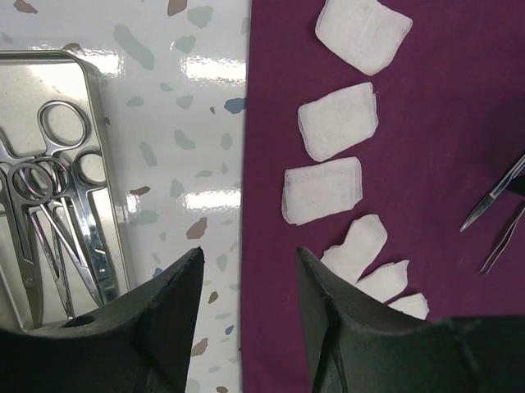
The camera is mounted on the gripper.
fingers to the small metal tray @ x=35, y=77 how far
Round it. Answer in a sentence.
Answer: Distance from the claw tips to the small metal tray @ x=35, y=77 is estimated at 7 inches.
